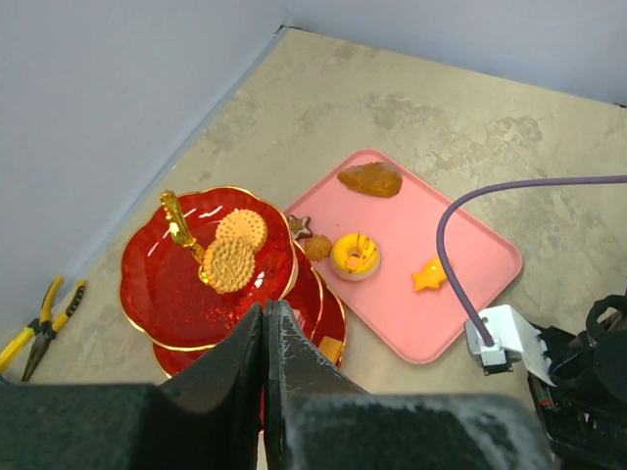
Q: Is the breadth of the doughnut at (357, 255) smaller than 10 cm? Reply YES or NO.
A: YES
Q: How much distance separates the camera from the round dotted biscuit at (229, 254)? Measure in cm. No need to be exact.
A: About 36 cm
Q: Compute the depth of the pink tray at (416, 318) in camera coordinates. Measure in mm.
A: About 553 mm
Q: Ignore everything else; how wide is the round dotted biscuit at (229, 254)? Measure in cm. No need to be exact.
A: About 5 cm
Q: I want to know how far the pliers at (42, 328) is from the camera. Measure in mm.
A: About 637 mm
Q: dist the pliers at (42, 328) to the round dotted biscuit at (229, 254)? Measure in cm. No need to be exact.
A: About 45 cm
